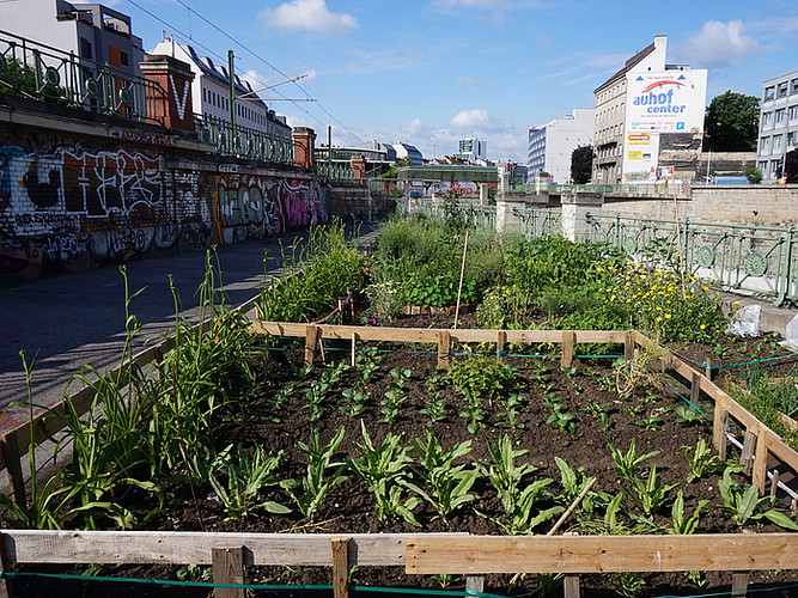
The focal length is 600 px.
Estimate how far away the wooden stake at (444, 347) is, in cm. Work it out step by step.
Edge pixels: (444, 330), (443, 368)
True size ~ 35.6 cm
Size in pixels = sqrt((444 - 443)**2 + (368 - 330)**2) = 38 px
Distance from the camera = focal length * true size / size in pixels = 600 * 35.6 / 38 = 562.1 cm
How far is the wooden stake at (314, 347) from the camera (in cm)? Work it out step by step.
Edge pixels: (313, 324), (310, 365)
True size ~ 40.3 cm
Size in pixels = sqrt((313 - 310)**2 + (365 - 324)**2) = 41 px
Distance from the camera = focal length * true size / size in pixels = 600 * 40.3 / 41 = 589.8 cm
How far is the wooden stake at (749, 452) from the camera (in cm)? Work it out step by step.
Edge pixels: (752, 432), (744, 473)
True size ~ 27.3 cm
Size in pixels = sqrt((752 - 744)**2 + (473 - 432)**2) = 42 px
Distance from the camera = focal length * true size / size in pixels = 600 * 27.3 / 42 = 390.0 cm
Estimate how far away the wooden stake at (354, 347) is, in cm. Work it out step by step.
Edge pixels: (354, 332), (352, 366)
True size ~ 33.5 cm
Size in pixels = sqrt((354 - 352)**2 + (366 - 332)**2) = 34 px
Distance from the camera = focal length * true size / size in pixels = 600 * 33.5 / 34 = 591.2 cm
